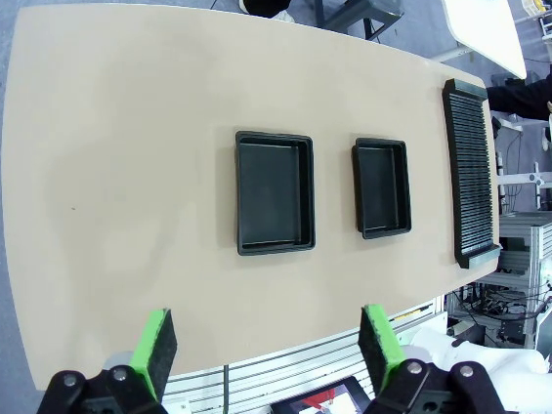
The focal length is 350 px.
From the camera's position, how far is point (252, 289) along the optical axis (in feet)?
1.86

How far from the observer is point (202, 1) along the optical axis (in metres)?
1.39

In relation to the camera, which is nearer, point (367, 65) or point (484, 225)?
point (367, 65)

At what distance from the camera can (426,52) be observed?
7.073 ft

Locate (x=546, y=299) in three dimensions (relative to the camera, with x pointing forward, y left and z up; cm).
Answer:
(151.5, -152.9, -51.7)

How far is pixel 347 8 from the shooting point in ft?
4.70

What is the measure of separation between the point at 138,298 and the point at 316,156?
38.3 cm

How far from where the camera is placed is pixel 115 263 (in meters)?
0.47

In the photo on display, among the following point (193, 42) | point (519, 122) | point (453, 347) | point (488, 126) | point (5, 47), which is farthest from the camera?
point (519, 122)

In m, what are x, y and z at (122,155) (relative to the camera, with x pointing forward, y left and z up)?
(0.472, 0.221, 0.074)

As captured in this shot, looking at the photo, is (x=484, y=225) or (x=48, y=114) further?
(x=484, y=225)

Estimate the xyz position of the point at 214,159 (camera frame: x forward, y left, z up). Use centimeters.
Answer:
(53.7, 9.5, 7.4)

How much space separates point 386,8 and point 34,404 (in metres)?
2.31

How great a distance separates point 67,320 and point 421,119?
0.82m

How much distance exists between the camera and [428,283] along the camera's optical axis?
0.78 m

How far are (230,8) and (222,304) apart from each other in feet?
4.66

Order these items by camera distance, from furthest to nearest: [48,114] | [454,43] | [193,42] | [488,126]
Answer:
[454,43] > [488,126] > [193,42] > [48,114]

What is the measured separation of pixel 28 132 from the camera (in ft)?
1.33

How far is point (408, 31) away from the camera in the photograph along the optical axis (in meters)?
2.08

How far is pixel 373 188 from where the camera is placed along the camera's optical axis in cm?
69.0

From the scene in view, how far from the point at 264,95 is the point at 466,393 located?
557mm

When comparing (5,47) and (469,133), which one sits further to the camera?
(5,47)

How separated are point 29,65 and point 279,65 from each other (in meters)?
0.42
